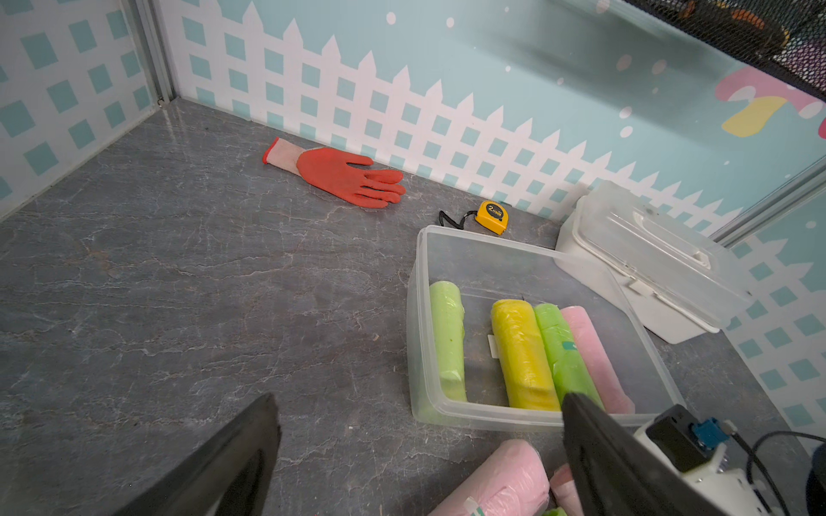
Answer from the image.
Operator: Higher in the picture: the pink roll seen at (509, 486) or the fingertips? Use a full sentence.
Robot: In the picture, the fingertips appear higher than the pink roll seen at (509, 486).
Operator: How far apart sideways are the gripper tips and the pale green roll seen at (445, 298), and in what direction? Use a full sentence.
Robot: To line the gripper up with the pale green roll seen at (445, 298), it needs to move 3.5 cm to the right.
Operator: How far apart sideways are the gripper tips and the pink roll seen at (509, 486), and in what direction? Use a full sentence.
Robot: To line the gripper up with the pink roll seen at (509, 486), it needs to move 7.9 cm to the right.
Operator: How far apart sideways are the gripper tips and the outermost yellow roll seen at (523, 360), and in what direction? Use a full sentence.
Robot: To line the gripper up with the outermost yellow roll seen at (523, 360), it needs to move 12.1 cm to the right.
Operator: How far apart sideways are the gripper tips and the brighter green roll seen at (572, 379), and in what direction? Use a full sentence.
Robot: To line the gripper up with the brighter green roll seen at (572, 379), it needs to move 18.0 cm to the right.
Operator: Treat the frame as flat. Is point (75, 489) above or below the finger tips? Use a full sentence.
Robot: In the frame, point (75, 489) is below the finger tips.
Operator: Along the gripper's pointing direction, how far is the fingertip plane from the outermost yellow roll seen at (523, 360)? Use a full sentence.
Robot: The fingertips would draw even with the outermost yellow roll seen at (523, 360) after a forward move of 17.8 cm.
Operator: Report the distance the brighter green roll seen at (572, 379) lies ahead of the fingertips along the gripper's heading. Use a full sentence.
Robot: The approach depth from the fingertips to the brighter green roll seen at (572, 379) is about 17.3 cm.
